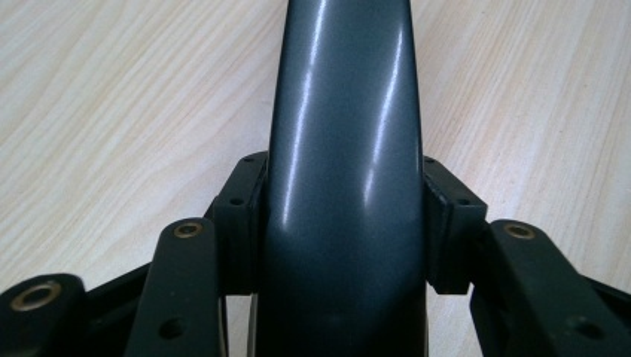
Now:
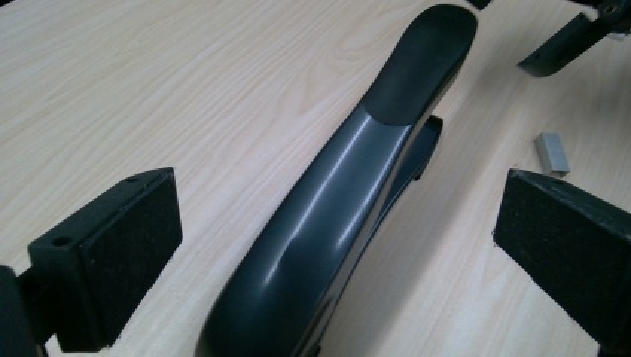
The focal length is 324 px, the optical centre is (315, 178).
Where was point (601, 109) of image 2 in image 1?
out of view
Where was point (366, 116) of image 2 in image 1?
moved
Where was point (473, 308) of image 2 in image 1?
out of view
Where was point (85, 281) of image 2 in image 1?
on the gripper
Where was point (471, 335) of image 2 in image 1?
out of view
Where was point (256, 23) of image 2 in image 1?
out of view
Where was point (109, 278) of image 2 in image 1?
on the gripper
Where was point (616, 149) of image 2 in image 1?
out of view
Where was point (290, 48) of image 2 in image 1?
out of view
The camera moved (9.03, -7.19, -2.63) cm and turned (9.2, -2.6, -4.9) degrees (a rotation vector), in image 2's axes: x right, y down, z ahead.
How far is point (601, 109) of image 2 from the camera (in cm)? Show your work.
In image 1: out of view, so can't triangulate
Depth by eye ≈ 26.8 cm
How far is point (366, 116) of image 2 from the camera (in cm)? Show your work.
In image 1: it moved, so can't triangulate
Depth by eye ≈ 14.6 cm
